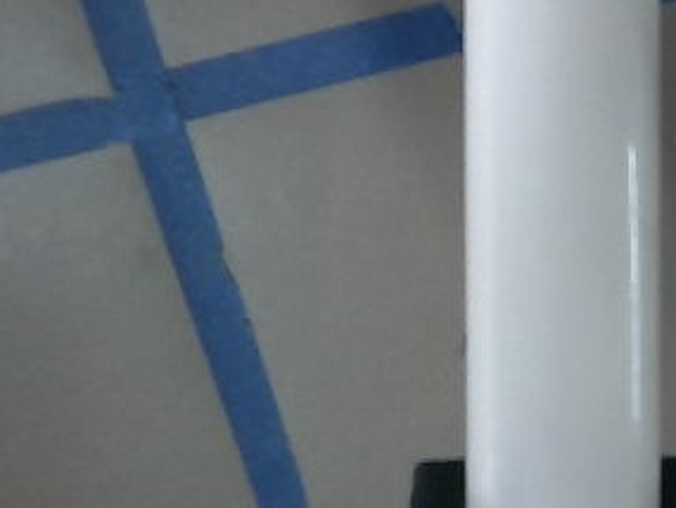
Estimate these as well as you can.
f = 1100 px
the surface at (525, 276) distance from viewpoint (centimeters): 12.3
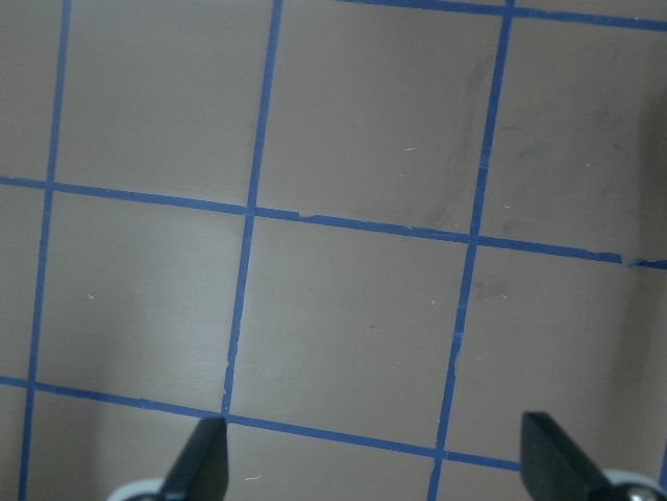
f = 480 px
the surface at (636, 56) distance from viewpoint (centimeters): 49.0
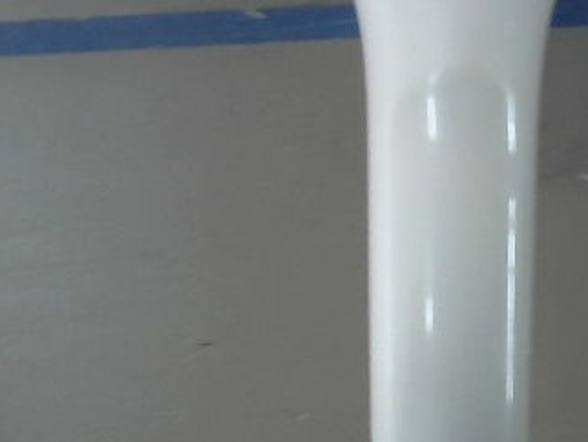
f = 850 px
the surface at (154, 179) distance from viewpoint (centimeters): 27.7
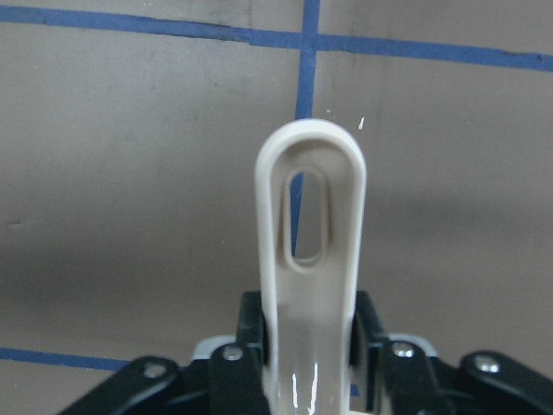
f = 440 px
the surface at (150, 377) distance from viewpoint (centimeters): 9.9
